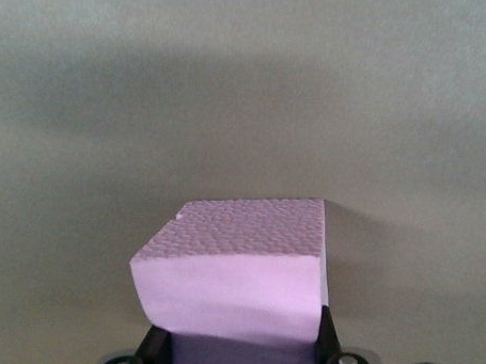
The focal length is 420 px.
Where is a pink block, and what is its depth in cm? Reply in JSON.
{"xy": [231, 277], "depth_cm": 12.1}
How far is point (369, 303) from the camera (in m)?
0.185
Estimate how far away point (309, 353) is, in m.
0.126
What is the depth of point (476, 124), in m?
0.160
